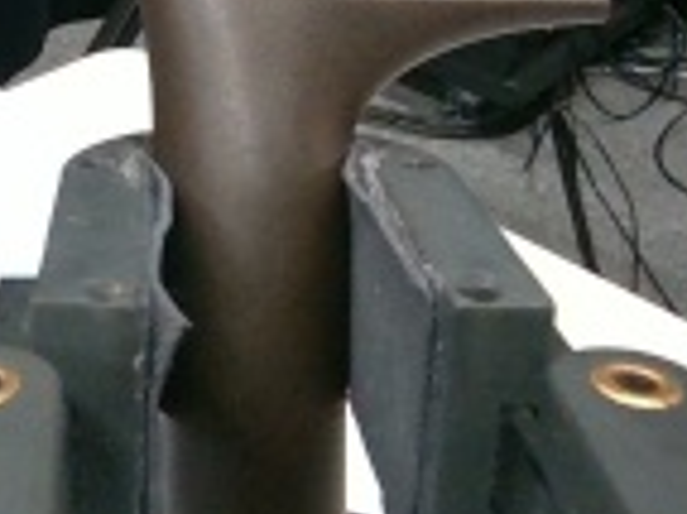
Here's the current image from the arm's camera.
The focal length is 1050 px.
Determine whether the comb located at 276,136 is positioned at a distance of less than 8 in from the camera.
yes

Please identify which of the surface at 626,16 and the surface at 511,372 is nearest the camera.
the surface at 511,372

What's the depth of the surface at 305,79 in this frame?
3.7 in

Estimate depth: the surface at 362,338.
3.8 in

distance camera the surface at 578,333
14.5 in

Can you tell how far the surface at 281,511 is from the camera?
4.1 in

